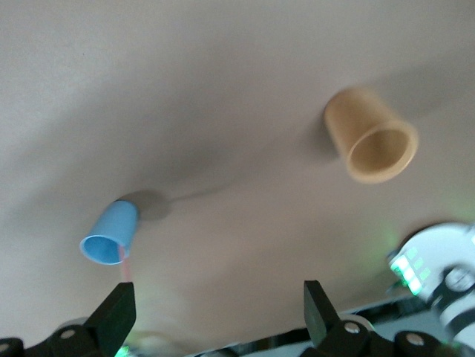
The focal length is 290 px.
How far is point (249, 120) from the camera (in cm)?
45.4
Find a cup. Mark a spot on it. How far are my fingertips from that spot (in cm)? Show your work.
Where the fingertips would meet: pixel (220, 284), depth ≈ 16.4 cm
Cup: pixel (376, 144), depth ≈ 39.6 cm
Forward = object depth - fingertip depth = 39.6 - 16.4 = 23.2 cm
Right of the fingertips ≈ 20.1 cm
Down from the fingertips ≈ -10.8 cm
Straight-line distance = √(forward² + right² + down²) = √(23.2² + 20.1² + (-10.8)²) = 32.5 cm
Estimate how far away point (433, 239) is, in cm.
56.9
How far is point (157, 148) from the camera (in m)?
0.487
